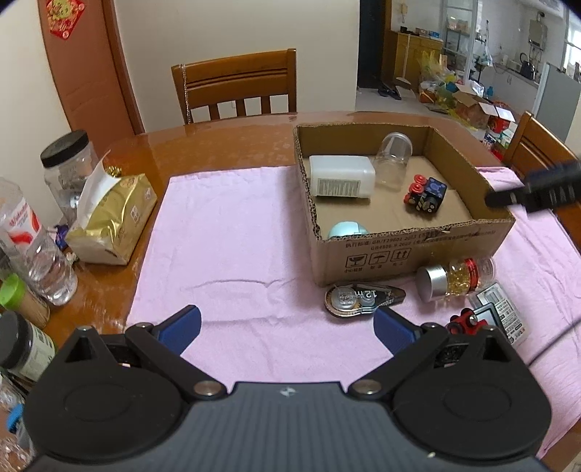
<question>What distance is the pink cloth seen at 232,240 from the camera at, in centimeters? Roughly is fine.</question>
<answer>approximately 33 cm</answer>
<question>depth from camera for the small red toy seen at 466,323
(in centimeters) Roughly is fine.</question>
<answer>approximately 19 cm</answer>
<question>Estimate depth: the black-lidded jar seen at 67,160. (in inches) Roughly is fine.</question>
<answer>approximately 11 in</answer>
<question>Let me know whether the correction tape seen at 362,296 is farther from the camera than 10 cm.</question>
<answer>yes</answer>
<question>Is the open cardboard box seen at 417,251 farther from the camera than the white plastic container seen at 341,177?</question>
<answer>no</answer>
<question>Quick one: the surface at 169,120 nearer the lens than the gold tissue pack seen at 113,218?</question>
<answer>no</answer>
